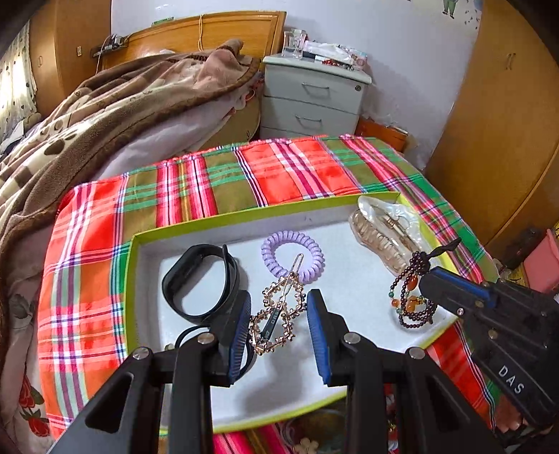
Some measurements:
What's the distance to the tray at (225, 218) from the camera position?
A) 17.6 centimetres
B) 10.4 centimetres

A) 17.6 centimetres

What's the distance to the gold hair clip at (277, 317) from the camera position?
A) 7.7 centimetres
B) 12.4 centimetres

B) 12.4 centimetres

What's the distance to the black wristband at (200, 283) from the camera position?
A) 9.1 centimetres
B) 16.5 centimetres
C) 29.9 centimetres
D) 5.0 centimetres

B) 16.5 centimetres

